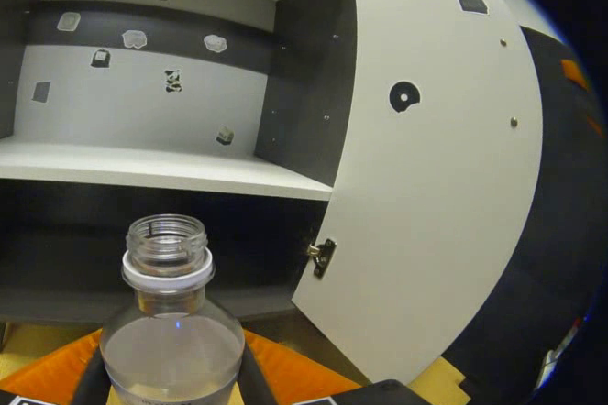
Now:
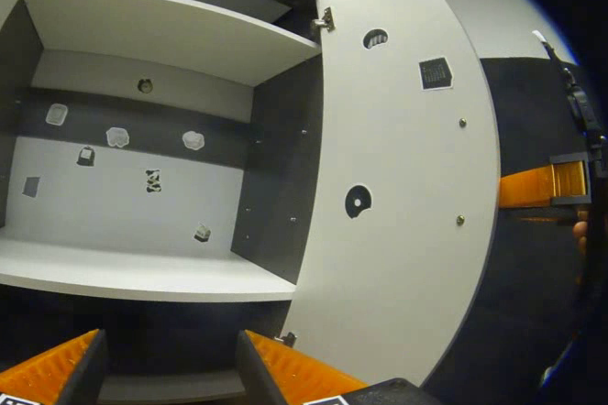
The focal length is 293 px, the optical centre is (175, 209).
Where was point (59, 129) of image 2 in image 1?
[71, 35]
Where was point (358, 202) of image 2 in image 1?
[404, 97]
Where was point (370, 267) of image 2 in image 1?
[417, 165]
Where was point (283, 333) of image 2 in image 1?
[320, 241]
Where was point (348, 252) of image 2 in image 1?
[394, 150]
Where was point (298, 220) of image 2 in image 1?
[332, 122]
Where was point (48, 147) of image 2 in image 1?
[59, 52]
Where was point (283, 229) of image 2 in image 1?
[315, 129]
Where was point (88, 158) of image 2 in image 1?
[103, 60]
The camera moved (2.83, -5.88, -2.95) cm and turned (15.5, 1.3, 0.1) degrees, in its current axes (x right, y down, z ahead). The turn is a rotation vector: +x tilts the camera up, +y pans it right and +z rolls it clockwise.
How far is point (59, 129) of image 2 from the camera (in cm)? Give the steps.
In image 1: (71, 35)
Lens distortion: too large to triangulate
Estimated depth ≈ 53.9 cm
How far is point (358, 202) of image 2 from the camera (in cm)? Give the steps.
In image 1: (404, 97)
Lens distortion: too large to triangulate
Estimated depth ≈ 29.3 cm
